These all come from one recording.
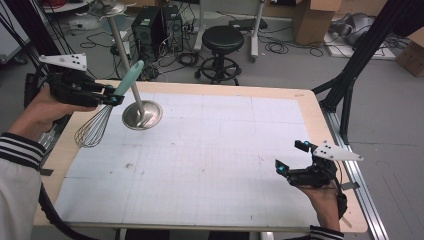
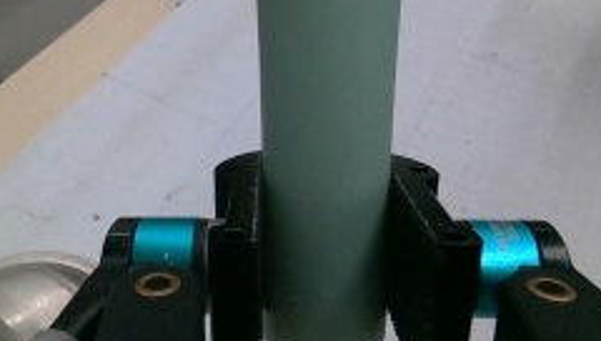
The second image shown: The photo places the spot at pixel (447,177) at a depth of four hundred thirty-three millimetres.
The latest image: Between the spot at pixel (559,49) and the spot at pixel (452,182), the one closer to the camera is the spot at pixel (452,182).
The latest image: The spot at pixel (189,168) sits four hundred seventeen millimetres from the camera.
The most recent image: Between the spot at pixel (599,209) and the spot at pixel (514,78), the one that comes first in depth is the spot at pixel (599,209).
